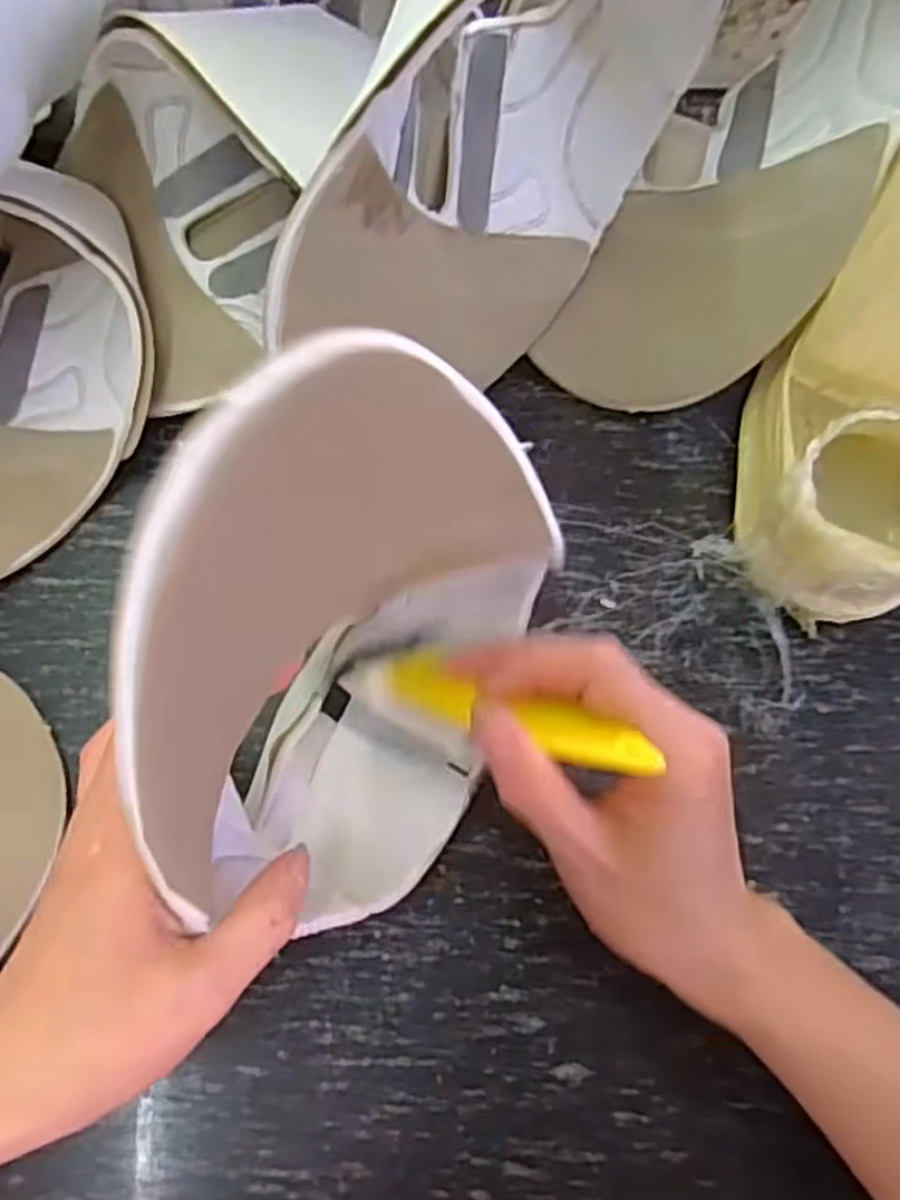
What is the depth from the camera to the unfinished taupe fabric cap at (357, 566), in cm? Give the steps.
Edge pixels: (415, 343), (192, 934)
True size parallel to the image plane ≈ 19.2 cm
Size in the image = √((415 - 192)² + (934 - 343)²) = 632 px
Focal length ≈ 870 px
Depth = focal length · true size / size in the image = 870 · 19.2 / 632 = 26.4 cm
